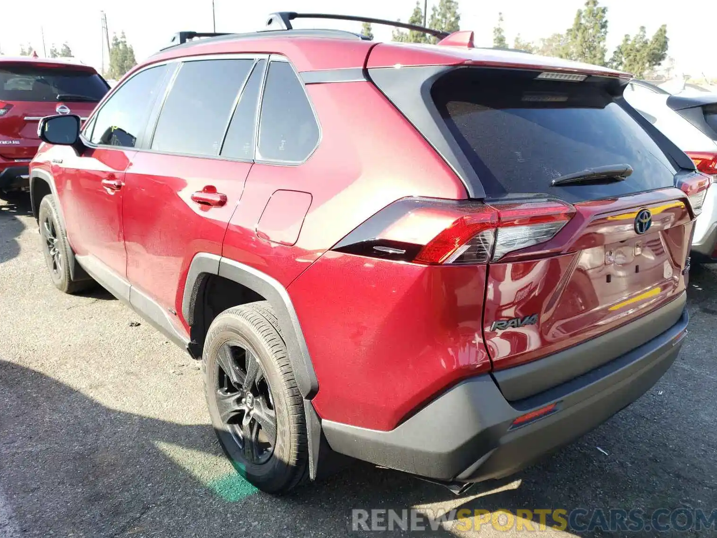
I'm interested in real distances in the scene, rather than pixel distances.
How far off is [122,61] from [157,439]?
8581 centimetres

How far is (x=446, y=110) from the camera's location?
71.0 inches

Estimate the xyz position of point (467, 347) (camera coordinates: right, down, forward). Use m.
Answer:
(0.32, 0.23, 1.63)

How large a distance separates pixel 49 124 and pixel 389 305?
3116 millimetres

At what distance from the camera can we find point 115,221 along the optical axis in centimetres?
333

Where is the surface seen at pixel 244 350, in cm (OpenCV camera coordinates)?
(-49, 35, 240)

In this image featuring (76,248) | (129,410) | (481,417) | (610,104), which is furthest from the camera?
(76,248)

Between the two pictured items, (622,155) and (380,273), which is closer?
(380,273)

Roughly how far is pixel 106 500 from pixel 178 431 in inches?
21.4

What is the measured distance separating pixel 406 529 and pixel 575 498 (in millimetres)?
767

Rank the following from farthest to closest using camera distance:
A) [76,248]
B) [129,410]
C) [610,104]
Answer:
[76,248], [129,410], [610,104]

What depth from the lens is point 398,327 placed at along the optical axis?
1675 mm

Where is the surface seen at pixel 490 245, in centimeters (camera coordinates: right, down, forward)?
(38, -7, 160)

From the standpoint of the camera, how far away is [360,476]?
8.35ft

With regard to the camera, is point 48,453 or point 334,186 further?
point 48,453

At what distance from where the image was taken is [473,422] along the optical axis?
1633 millimetres

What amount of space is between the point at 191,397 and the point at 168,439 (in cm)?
42

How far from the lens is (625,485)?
8.24 ft

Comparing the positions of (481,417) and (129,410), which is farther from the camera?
(129,410)

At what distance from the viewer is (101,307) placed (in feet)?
14.8

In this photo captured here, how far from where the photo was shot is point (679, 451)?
2755 millimetres

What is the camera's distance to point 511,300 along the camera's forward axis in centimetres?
166

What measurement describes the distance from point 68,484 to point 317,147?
1830mm
